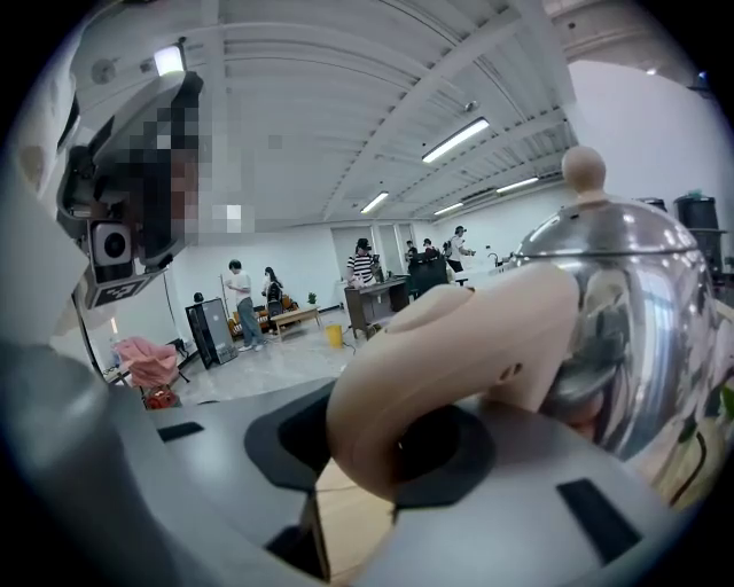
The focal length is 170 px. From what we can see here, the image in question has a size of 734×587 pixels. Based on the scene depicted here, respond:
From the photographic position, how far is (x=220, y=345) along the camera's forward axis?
2357 millimetres

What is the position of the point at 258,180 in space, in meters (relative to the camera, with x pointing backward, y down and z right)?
(-2.442, -2.005, -1.969)

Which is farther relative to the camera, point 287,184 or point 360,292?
point 287,184

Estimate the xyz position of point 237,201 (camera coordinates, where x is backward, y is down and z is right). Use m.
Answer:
(-2.798, -1.894, -2.697)

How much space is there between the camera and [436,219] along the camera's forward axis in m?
5.43

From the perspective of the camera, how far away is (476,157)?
257.4 cm

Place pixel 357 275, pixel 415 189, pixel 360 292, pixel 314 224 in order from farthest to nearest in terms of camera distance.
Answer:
1. pixel 314 224
2. pixel 415 189
3. pixel 357 275
4. pixel 360 292

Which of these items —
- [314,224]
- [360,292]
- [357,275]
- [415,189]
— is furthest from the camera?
[314,224]

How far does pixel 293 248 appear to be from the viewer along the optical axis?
15.678 feet

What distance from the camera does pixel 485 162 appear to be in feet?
9.73

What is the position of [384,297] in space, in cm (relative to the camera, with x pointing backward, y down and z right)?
(-270.2, 6.2, 23.4)

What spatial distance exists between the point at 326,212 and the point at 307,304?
2754 mm

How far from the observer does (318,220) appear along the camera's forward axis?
4.89m

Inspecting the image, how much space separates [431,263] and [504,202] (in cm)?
430.2

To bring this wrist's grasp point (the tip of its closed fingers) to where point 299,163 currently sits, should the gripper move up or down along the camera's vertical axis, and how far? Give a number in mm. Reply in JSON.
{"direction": "up", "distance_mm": 2223}

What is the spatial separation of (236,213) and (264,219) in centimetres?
133.0

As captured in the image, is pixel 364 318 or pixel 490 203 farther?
pixel 490 203

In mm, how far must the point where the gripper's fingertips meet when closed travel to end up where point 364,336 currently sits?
2731

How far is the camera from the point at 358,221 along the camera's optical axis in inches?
212.52

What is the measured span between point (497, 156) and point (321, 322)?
5591 mm

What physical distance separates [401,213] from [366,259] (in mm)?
3243

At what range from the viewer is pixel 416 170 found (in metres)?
3.33

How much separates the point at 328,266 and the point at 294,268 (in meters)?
1.04

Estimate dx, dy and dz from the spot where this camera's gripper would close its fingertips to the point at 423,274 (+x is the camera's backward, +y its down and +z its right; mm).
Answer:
(-2138, -307, 725)

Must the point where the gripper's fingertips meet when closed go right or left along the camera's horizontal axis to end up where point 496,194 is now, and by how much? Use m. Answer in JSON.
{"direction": "right", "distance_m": 3.756}

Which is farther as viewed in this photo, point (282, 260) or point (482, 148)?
point (282, 260)

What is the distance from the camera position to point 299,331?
358.9 centimetres
